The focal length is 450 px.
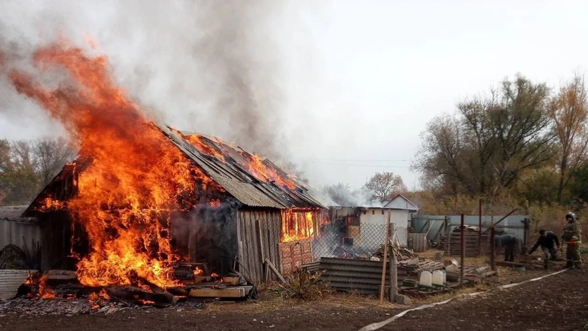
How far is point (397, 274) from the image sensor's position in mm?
11133

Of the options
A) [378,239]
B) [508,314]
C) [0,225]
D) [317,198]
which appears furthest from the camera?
[378,239]

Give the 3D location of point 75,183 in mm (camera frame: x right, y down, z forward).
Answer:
(-6803, 565, 13922)

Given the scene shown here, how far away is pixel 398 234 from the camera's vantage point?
25.8 m

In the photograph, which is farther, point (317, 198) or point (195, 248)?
point (317, 198)

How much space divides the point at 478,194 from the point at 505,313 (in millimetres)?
32375

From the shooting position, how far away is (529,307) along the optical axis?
10047mm

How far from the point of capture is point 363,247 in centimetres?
2325

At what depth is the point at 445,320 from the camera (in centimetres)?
870

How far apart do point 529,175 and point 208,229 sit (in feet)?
112

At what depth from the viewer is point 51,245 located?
46.8 ft

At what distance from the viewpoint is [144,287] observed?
445 inches

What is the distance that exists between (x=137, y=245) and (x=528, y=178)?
35.1 meters

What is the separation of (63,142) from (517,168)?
3588cm

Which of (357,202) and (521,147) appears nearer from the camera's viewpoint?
(357,202)

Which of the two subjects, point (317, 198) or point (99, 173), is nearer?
point (99, 173)

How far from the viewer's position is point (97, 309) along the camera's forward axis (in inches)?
409

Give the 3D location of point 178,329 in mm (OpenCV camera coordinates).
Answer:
(-2175, 3071, 8383)

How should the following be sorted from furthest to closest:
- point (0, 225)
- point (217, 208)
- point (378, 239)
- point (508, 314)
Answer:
point (378, 239) → point (0, 225) → point (217, 208) → point (508, 314)

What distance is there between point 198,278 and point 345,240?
1271cm

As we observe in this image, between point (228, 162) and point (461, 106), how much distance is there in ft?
99.2

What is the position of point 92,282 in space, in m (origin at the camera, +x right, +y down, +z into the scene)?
(-5.64, 3.25, 12.48)

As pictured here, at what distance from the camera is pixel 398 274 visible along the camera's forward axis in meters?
11.3
